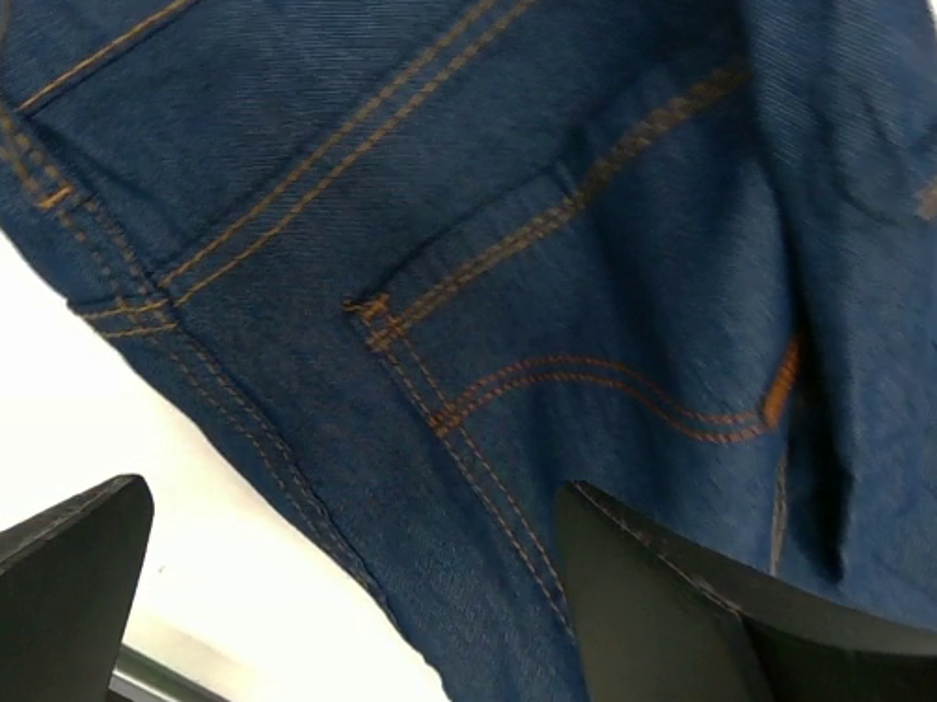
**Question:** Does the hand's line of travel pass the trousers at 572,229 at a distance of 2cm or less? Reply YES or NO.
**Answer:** NO

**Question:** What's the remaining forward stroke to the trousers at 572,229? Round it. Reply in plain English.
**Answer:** Looking down the gripper's axis, the fingertips are behind the trousers at 572,229 by 8cm.

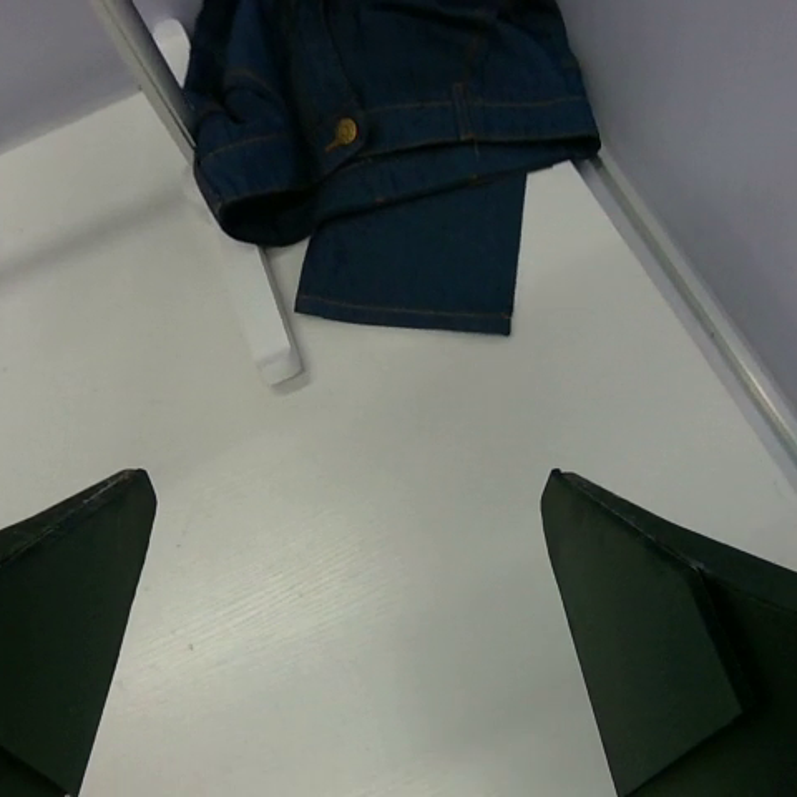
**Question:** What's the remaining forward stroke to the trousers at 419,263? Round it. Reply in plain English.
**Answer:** Looking down the gripper's axis, the fingertips are behind the trousers at 419,263 by 32cm.

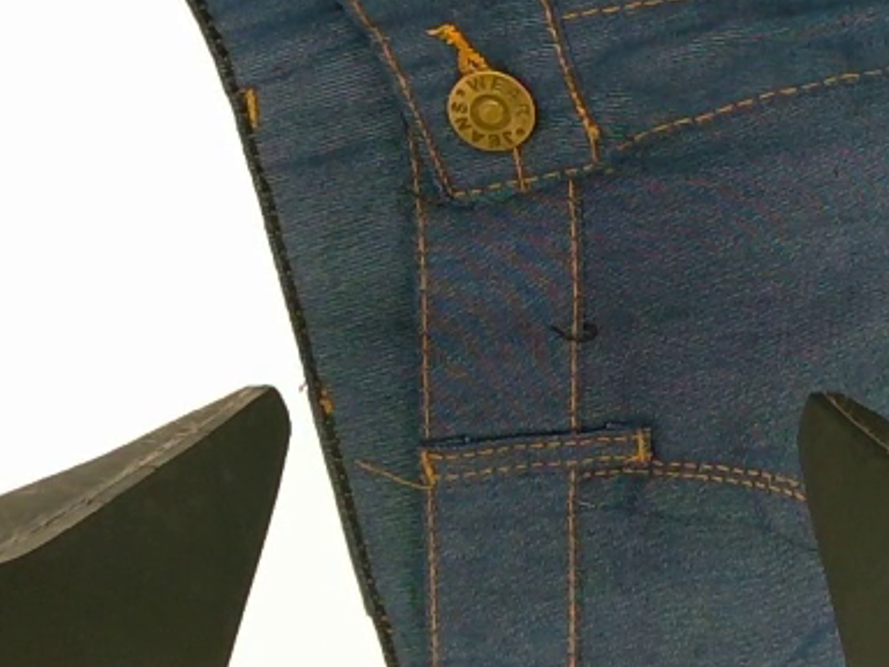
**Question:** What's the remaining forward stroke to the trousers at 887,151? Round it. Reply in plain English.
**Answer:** Looking down the gripper's axis, the fingertips are behind the trousers at 887,151 by 10cm.

